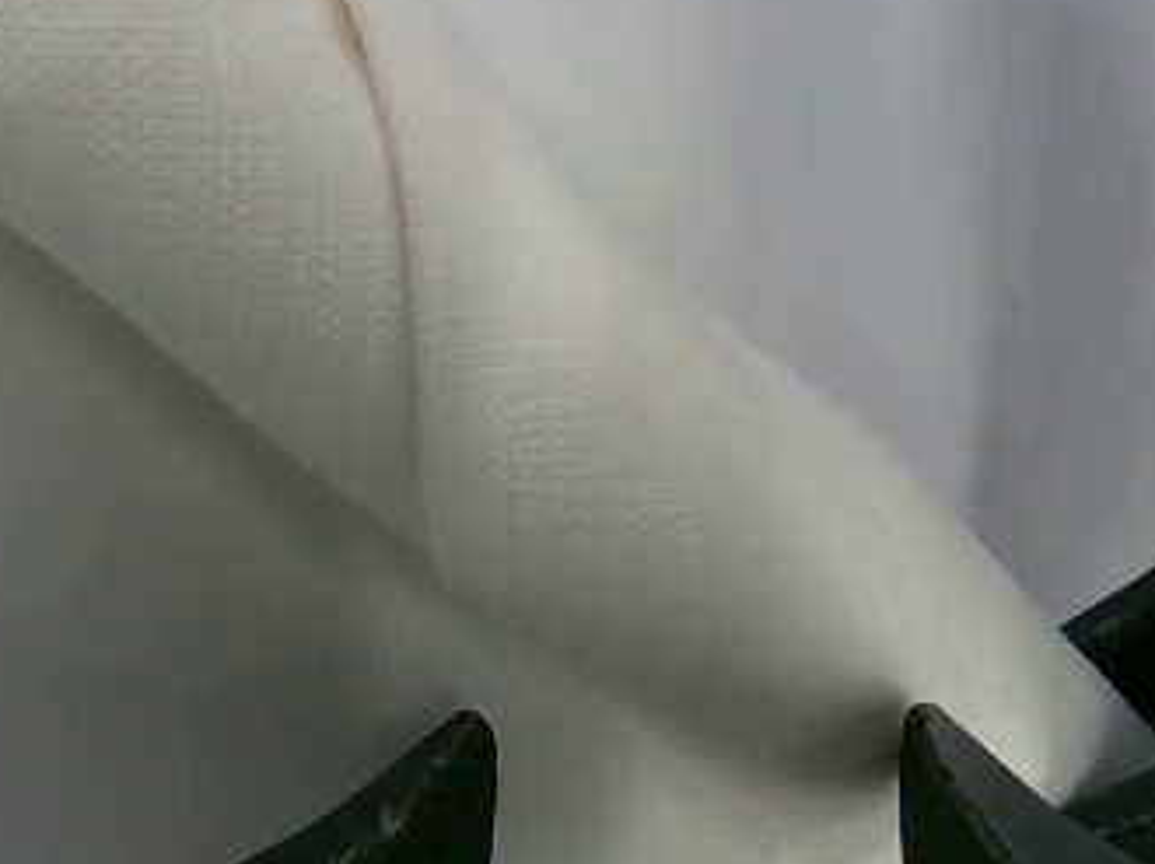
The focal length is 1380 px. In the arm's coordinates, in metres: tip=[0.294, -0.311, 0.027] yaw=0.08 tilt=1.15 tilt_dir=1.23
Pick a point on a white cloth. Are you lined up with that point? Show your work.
White cloth: pixel (103, 5)
Spot straight below the gripper: (569, 737)
Error right in the image ≈ -0.064 m
Error up in the image ≈ 0.060 m
Image right, in the arm's axes = (cos(yaw), sin(yaw)) = (cos(0.08), sin(0.08)) = (0.997, 0.080)
Image up, in the arm's axes = (-sin(yaw), cos(yaw)) = (-0.080, 0.997)
Move = error right * image right + error up * image up = -0.064 * (0.997, 0.080) + 0.060 * (-0.080, 0.997) = (-0.069, 0.055) m
Goal = tip + move = (0.294, -0.311) + (-0.069, 0.055) = (0.225, -0.256) m
Distance to move = sqrt((-0.069)^2 + 0.055^2) = 0.088 m
Lined up (within 0.02 m)? 0.088 >= 0.02, so no
